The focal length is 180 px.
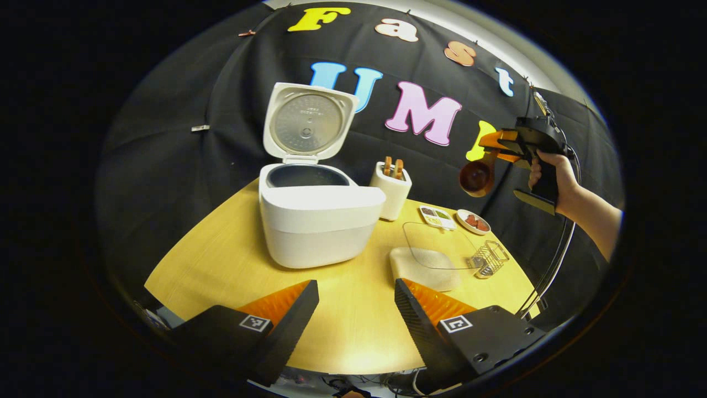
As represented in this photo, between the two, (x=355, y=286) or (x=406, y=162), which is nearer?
(x=355, y=286)

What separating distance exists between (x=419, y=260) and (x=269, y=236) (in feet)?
1.123

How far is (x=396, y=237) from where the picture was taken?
520mm

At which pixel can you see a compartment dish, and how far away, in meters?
(436,216), 0.684 meters

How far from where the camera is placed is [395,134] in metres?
0.720

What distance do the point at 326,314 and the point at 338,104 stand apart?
1.809 feet

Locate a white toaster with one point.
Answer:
(393,193)

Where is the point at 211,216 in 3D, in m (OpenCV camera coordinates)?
(-0.407, 0.044, 0.379)

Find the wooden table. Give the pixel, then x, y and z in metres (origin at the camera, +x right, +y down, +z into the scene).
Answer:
(221, 260), at (-0.283, 0.137, 0.275)

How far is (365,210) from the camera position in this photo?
30.3cm

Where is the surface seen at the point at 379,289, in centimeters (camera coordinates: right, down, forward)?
(5.2, 20.7, 32.7)

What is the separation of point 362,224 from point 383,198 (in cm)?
6.9

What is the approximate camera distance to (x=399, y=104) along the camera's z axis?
2.140 ft

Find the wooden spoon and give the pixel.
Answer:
(478,176)

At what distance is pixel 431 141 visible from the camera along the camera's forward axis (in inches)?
28.48

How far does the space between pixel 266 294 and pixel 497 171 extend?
1.101 m

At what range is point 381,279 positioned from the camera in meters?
0.357

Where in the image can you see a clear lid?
[436, 244]

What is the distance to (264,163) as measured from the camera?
2.444 feet

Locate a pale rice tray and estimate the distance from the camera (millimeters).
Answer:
(424, 270), 360 millimeters

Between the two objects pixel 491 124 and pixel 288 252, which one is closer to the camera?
pixel 288 252

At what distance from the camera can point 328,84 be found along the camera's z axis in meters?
0.610

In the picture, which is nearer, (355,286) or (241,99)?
(355,286)
